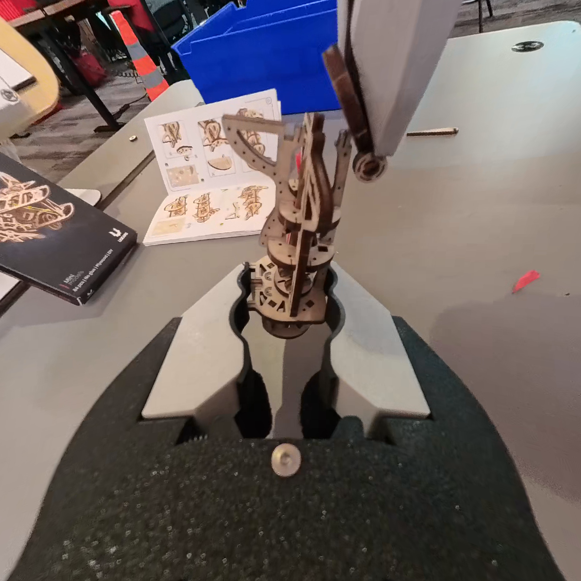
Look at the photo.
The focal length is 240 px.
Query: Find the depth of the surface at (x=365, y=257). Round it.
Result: 21 cm
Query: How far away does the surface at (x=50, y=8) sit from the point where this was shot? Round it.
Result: 157 cm
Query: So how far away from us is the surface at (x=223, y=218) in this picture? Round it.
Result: 27 cm
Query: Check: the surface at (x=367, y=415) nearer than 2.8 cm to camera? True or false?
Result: false
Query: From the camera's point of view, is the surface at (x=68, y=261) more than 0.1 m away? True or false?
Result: true
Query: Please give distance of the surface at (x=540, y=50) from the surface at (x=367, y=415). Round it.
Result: 54 cm
